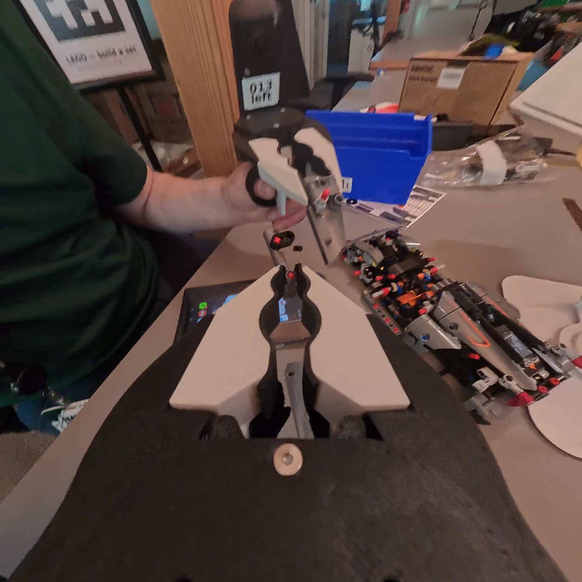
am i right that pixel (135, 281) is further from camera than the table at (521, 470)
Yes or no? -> Yes.
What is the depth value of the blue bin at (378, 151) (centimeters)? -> Roughly 41.5 cm from the viewpoint.
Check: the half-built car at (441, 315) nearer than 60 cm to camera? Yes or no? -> Yes.
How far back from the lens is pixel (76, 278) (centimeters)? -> Its depth is about 30.5 cm.
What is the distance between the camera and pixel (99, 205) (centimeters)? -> Maybe 37.3 cm.
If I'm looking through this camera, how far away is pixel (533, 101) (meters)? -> The camera is 0.280 m from pixel (533, 101).
